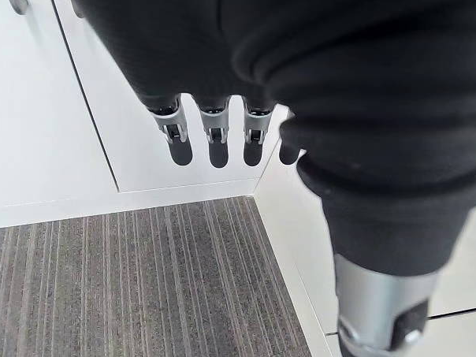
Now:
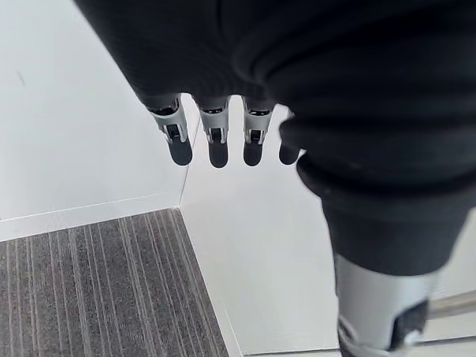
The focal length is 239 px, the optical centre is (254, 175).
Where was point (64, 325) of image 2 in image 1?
[162, 286]
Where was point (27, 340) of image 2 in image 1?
[133, 295]
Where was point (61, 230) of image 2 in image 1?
[158, 207]
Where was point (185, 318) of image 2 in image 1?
[263, 295]
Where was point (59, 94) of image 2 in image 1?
hidden
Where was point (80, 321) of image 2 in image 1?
[175, 285]
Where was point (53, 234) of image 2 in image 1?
[153, 210]
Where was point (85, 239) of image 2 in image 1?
[177, 217]
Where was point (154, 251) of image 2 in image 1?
[233, 232]
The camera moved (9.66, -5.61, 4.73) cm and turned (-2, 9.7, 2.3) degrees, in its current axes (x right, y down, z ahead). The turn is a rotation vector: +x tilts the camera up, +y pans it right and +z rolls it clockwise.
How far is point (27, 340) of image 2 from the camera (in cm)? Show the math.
Same point in image 1: (133, 295)
Lens distortion: too large to triangulate
Depth ≈ 48.1 cm
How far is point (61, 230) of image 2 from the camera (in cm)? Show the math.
Same point in image 1: (158, 207)
Lens distortion: small
With the camera's turn undone = (158, 207) rotated by (2, -9.7, -2.3) degrees = (109, 206)
Disparity in x = 109 - 61 = 48 px
Pixels from centre = 109 - 254 = -145 px
Depth = (focal length * move right - pixels from centre * move ahead) / disparity = (239 * 9.66 - (-145) * 4.73) / 48 = (2308.74 - (-685.85)) / 48 = 2994.59 / 48 = 62.4 cm
